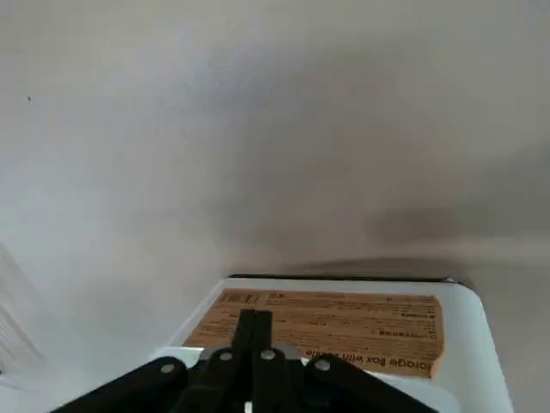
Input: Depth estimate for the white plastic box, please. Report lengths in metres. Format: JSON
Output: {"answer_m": 0.151}
